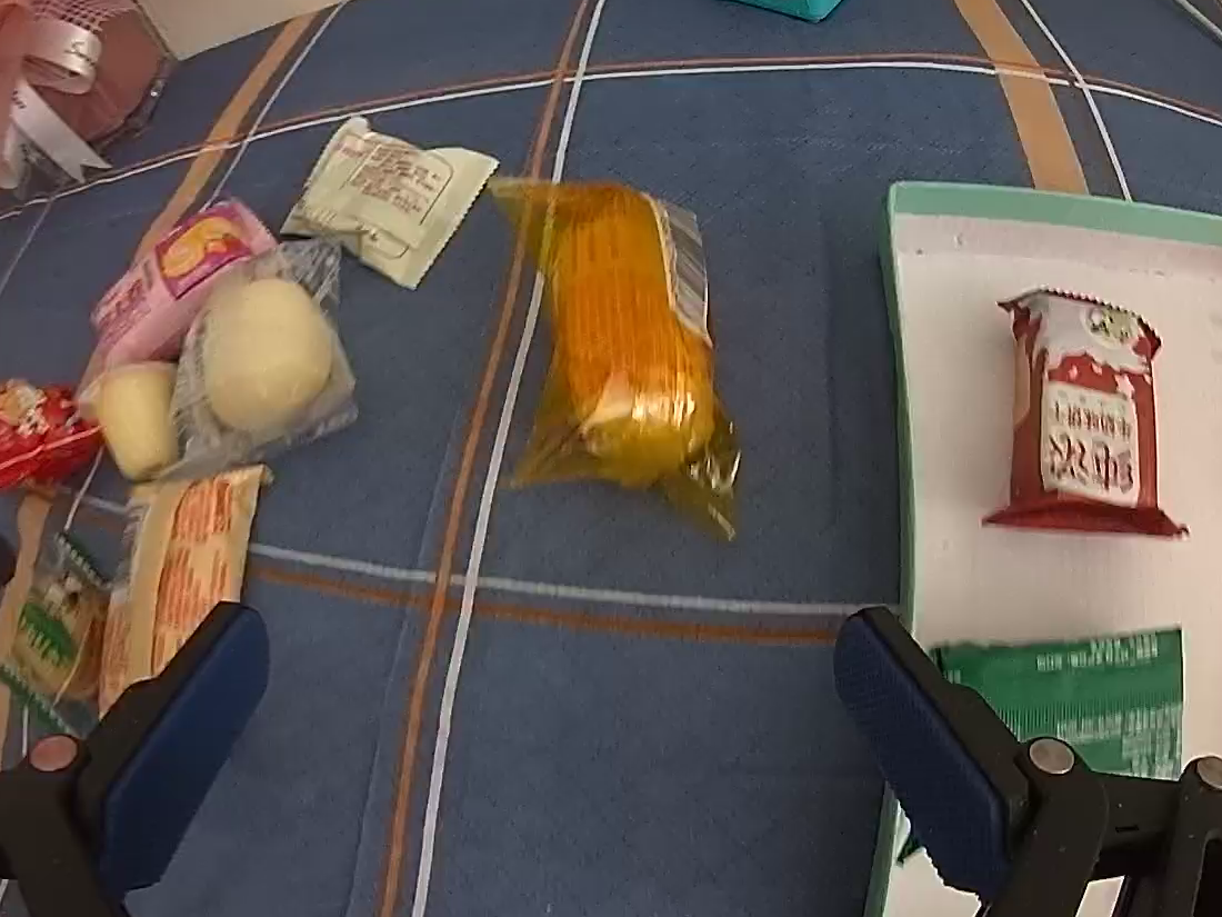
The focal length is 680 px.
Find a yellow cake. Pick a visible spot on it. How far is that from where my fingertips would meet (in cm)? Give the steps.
Where the fingertips would meet: at (552, 595), depth ≈ 12.9 cm
Yellow cake: at (627, 352), depth ≈ 16.9 cm
Ahead = object depth - fingertip depth = 16.9 - 12.9 = 4.0 cm
Right of the fingertips ≈ 1.9 cm
Down from the fingertips ≈ -5.0 cm
Total distance = sqrt(ahead^2 + right^2 + down^2) = sqrt(4.0^2 + 1.9^2 + (-5.0)^2) = 6.7 cm
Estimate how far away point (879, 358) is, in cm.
19.4
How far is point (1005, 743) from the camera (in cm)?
6.3
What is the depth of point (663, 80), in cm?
27.7
